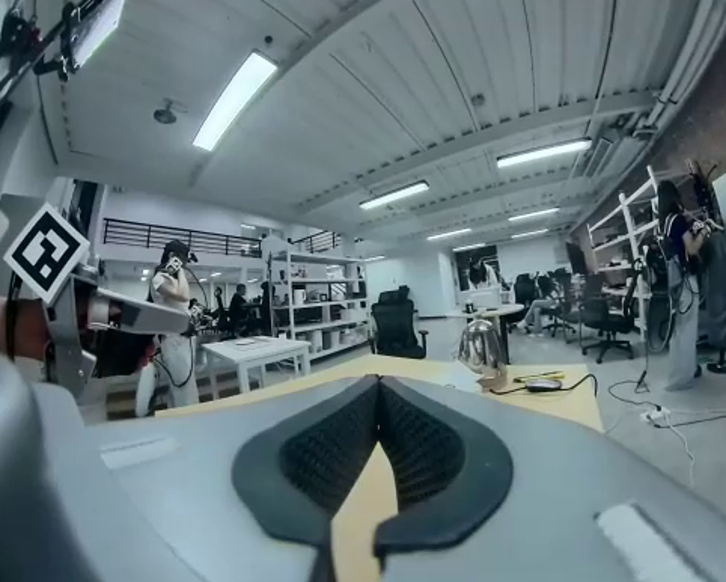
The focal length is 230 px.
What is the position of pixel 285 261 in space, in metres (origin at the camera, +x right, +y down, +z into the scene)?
(-1.324, -0.483, 3.786)

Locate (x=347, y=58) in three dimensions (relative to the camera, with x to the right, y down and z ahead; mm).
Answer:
(-164, -1787, 1250)

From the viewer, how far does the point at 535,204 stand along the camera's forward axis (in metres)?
4.155

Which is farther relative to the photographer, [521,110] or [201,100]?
[521,110]

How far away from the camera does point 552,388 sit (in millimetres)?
494

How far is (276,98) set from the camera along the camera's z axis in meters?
1.426

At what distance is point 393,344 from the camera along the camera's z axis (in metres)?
2.689

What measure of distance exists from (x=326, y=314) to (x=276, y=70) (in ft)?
13.174

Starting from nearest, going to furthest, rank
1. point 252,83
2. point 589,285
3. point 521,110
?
point 252,83 → point 521,110 → point 589,285

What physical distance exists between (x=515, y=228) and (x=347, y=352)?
15.397 ft

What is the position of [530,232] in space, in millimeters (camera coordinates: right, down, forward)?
(3874, -1267, 4365)

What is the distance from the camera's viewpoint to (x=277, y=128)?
2020 millimetres

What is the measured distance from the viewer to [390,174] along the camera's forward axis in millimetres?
2882

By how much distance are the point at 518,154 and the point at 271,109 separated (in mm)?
2775

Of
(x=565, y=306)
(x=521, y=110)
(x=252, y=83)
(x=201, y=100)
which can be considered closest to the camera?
(x=252, y=83)

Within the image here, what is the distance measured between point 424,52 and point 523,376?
2.209 meters

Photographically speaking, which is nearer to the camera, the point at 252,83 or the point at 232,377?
the point at 252,83

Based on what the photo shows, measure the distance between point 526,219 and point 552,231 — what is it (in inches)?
30.90

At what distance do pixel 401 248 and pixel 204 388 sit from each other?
16.070 ft

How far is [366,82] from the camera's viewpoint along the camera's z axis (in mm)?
1507

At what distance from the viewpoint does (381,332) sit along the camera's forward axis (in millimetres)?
2693

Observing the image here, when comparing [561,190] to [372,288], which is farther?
[372,288]

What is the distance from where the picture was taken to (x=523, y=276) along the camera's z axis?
12.601 ft
